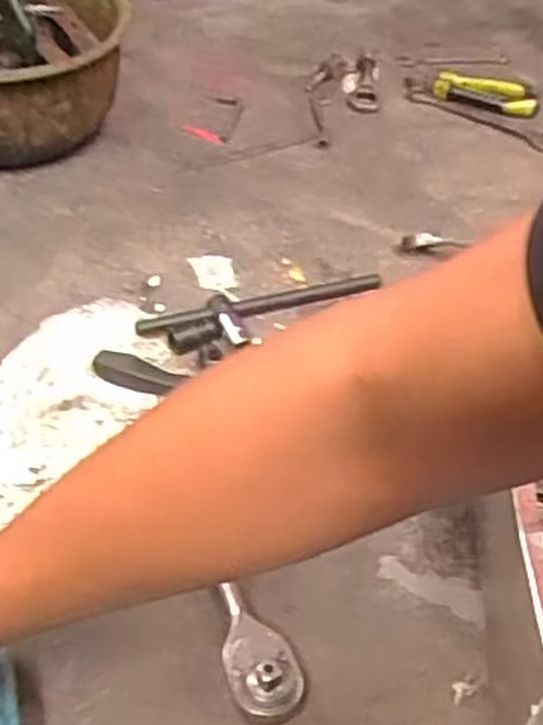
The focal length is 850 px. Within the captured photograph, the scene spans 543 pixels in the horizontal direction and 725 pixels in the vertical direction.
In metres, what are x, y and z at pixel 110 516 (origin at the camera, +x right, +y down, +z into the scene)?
(-0.061, 0.059, 0.317)

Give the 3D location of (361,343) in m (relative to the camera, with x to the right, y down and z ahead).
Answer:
(0.028, -0.005, 0.265)

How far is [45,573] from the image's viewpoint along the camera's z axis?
338 mm

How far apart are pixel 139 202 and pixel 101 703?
567 mm

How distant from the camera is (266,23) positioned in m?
1.288

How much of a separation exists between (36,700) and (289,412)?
13.11 inches

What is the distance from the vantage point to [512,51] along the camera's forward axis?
4.181ft

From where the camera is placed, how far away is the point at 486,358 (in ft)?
0.771

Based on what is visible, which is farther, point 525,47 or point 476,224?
point 525,47

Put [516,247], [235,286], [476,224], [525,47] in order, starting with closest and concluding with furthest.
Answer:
1. [516,247]
2. [235,286]
3. [476,224]
4. [525,47]

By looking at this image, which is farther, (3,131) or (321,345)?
(3,131)

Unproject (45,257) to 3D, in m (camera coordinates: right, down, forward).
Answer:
(-0.220, -0.101, 0.829)

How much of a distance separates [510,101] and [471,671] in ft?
2.698

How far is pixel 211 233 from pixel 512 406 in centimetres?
67.2

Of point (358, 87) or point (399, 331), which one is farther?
point (358, 87)

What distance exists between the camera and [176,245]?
0.863m

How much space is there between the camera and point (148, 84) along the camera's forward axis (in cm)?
111.9

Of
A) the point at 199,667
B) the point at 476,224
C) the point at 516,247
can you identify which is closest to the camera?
the point at 516,247

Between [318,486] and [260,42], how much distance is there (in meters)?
1.066

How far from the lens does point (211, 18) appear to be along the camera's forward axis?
127.4cm

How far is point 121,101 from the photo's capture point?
1.072 meters

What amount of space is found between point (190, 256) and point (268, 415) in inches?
23.18

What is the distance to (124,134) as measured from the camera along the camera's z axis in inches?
40.90
